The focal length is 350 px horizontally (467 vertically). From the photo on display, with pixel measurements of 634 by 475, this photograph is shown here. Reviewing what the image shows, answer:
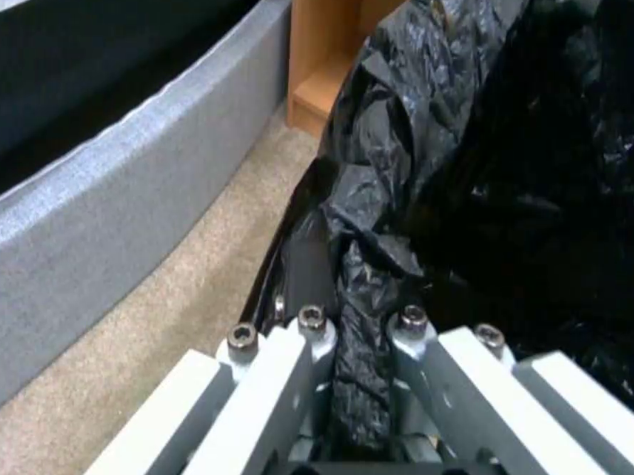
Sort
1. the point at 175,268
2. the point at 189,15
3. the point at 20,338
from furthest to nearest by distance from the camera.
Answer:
the point at 175,268 → the point at 189,15 → the point at 20,338

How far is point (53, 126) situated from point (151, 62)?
13.3cm

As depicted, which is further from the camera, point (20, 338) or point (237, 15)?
point (237, 15)

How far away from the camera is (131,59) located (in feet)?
1.361

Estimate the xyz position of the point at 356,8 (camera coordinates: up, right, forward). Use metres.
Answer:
(0.405, 0.093, 0.810)

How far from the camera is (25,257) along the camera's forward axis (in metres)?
0.363

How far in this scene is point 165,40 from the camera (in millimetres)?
450

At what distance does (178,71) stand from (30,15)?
191 millimetres

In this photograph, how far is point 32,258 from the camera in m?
0.369

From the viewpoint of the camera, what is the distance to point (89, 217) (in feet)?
1.335

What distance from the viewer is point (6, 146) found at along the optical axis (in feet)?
1.098

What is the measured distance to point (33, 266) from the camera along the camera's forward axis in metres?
0.373

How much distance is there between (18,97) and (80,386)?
11.04 inches

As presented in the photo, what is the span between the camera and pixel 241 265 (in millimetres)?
575

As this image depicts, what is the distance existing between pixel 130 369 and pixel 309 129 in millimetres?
487

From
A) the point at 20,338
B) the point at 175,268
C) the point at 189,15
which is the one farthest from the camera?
the point at 175,268

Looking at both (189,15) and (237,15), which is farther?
(237,15)

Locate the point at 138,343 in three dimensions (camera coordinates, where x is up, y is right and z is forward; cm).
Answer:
(-11.5, -25.7, 48.7)

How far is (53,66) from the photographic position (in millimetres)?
342

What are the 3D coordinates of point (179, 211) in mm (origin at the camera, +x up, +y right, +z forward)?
(31, -220, 544)

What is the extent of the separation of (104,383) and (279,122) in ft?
1.667

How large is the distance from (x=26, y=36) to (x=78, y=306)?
0.256 meters
